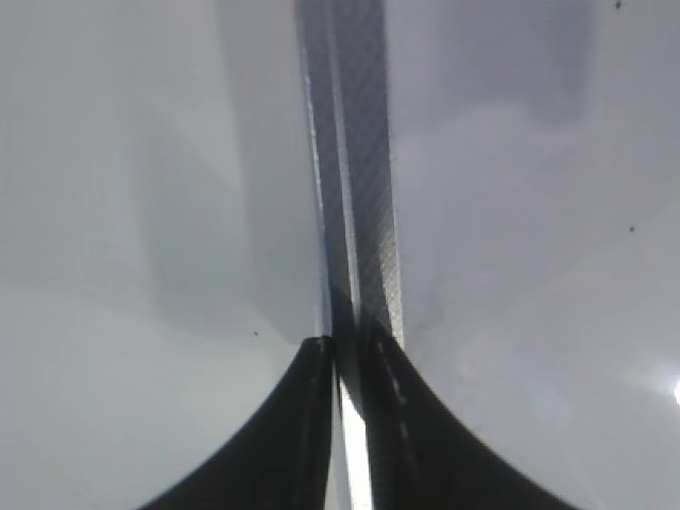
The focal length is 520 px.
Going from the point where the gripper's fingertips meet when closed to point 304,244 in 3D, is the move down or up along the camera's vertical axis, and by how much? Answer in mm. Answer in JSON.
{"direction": "up", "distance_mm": 33}

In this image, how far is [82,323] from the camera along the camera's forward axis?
0.142 meters

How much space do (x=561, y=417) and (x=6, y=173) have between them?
0.162 meters

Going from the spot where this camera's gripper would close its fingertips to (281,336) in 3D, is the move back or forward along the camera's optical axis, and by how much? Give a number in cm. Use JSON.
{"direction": "forward", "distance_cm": 2.8}

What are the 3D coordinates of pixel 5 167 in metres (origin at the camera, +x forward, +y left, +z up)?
(0.128, 0.081, 0.017)

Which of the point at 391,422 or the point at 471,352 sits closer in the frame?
the point at 391,422

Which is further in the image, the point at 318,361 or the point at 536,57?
the point at 536,57

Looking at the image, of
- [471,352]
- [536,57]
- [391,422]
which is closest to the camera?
[391,422]

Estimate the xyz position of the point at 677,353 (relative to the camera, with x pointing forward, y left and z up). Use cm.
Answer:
(15.2, -9.7, -3.3)

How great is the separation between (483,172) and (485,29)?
0.033 m

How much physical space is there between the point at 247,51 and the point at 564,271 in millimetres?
100

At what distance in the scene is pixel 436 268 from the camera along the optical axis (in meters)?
0.136

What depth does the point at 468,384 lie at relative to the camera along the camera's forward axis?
14.6cm

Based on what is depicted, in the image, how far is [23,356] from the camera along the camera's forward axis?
143 mm

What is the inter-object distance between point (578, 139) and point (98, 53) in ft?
0.384

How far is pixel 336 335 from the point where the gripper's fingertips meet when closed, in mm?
19

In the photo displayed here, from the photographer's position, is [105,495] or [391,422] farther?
[105,495]

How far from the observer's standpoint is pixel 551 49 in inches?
4.86

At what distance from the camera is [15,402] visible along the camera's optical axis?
0.146 meters

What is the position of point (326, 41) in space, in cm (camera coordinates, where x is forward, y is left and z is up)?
(11.7, 0.3, 4.4)

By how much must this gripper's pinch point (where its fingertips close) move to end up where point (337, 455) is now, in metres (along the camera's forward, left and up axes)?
(0.030, 0.003, -0.027)

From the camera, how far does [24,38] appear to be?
12.0 cm

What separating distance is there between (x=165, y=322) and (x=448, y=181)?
0.279 feet

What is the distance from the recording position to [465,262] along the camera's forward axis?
137mm

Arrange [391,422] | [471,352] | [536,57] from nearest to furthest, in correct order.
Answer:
1. [391,422]
2. [536,57]
3. [471,352]

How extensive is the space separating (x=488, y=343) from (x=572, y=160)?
5.3cm

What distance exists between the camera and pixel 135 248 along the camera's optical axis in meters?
0.137
